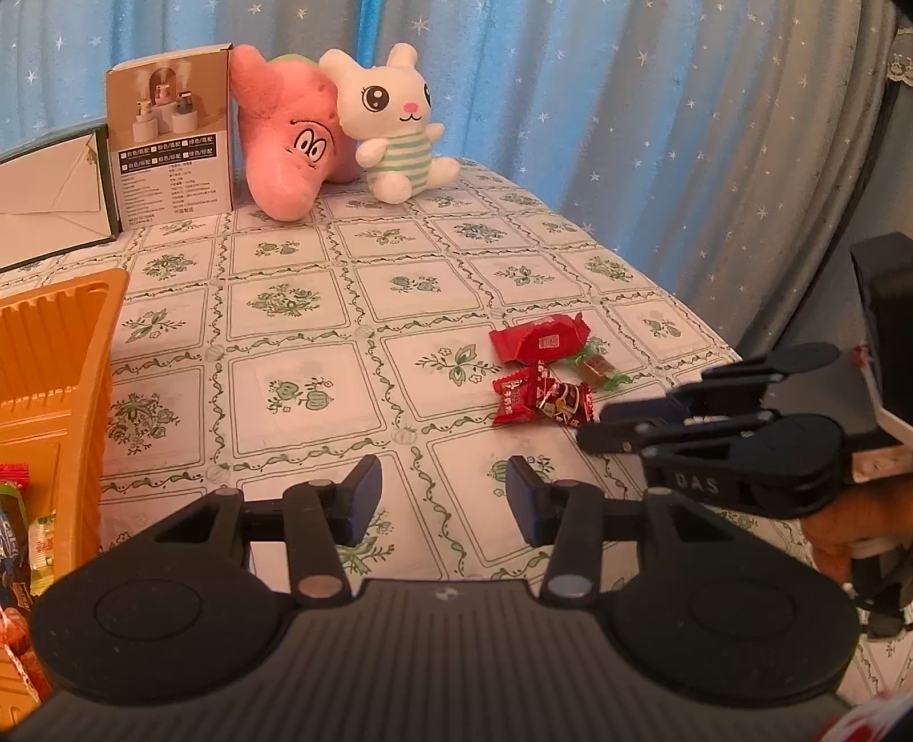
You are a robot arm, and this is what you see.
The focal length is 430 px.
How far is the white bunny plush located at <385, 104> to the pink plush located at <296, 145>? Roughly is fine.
102 millimeters

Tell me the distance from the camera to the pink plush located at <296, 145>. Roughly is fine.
385 millimeters

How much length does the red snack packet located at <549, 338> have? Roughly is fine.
66 millimeters

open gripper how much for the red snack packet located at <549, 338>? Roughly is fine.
29 millimeters

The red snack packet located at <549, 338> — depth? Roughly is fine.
269 millimeters

